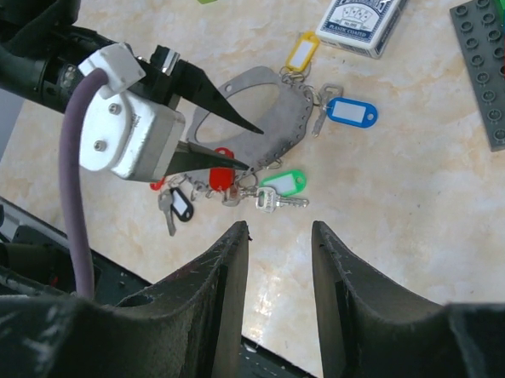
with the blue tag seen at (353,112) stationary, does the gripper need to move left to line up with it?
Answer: Nope
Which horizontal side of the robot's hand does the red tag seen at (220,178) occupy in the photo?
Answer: left
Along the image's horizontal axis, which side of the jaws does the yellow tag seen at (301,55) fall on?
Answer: right
